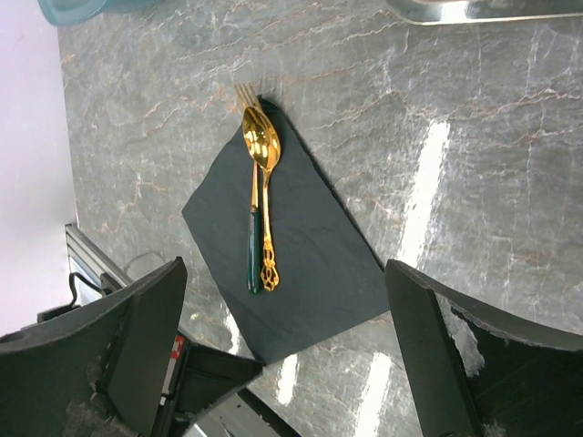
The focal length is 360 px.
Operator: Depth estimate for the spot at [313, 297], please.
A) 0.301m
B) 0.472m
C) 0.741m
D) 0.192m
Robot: A) 0.301m
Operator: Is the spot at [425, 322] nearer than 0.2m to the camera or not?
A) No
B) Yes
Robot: B) Yes
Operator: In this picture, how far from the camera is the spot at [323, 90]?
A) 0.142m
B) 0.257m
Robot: B) 0.257m
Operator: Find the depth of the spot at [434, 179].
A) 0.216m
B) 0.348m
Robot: A) 0.216m
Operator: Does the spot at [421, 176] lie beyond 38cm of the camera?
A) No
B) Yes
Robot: A) No
